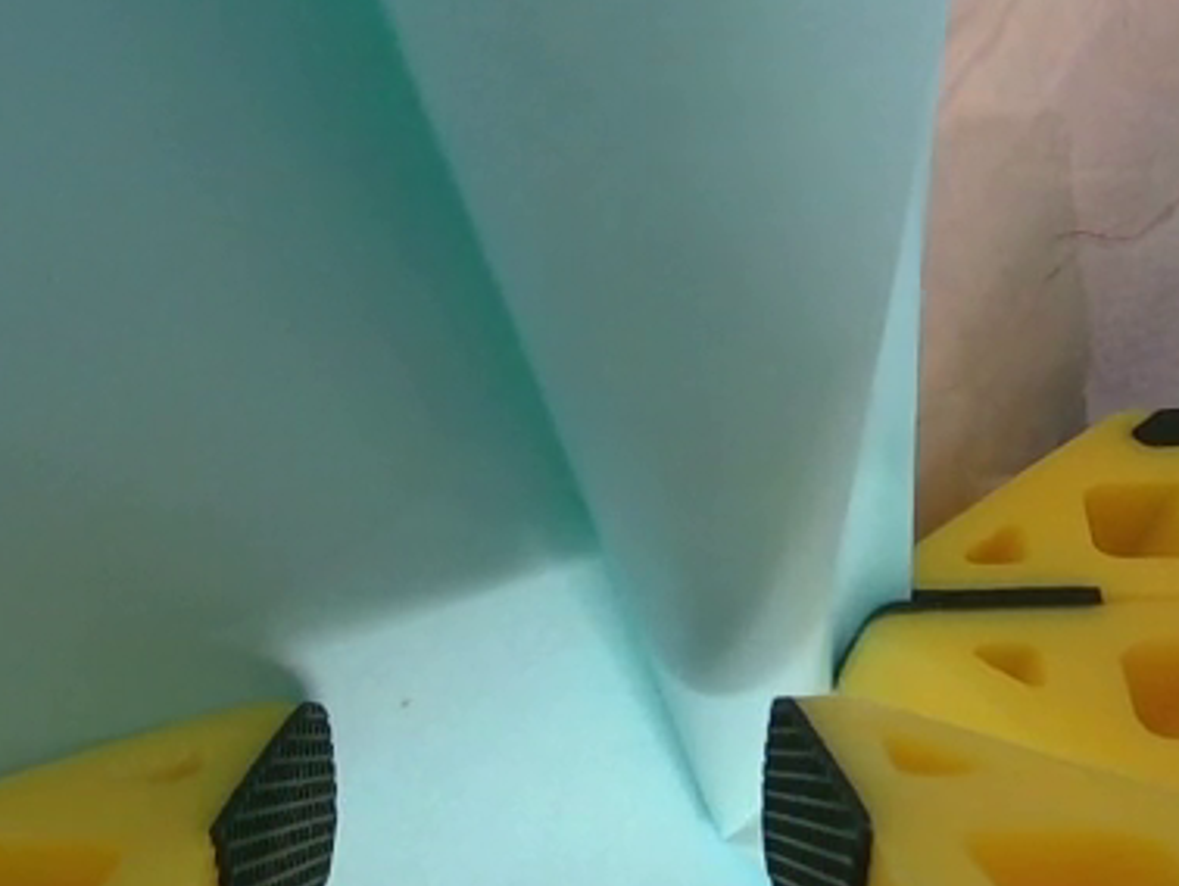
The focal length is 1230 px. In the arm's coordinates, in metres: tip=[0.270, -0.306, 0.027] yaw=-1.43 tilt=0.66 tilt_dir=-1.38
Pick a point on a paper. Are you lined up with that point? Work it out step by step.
Paper: pixel (141, 163)
Where the gripper would land if lowered vertically: (462, 686)
Offset right in the picture ≈ -0.020 m
Offset up in the picture ≈ 0.049 m
Picture right, in the arm's axes = (cos(yaw), sin(yaw)) = (cos(-1.43), sin(-1.43)) = (0.140, -0.990)
Picture up, in the arm's axes = (-sin(yaw), cos(yaw)) = (0.990, 0.140)
Move = offset right * picture right + offset up * picture up = -0.020 * (0.140, -0.990) + 0.049 * (0.990, 0.140) = (0.046, 0.027) m
New position = tip + move = (0.270, -0.306) + (0.046, 0.027) = (0.316, -0.279) m
Length of the move = sqrt(0.046^2 + 0.027^2) = 0.053 m
Lined up (within 0.02 m)? 0.053 >= 0.02, so no
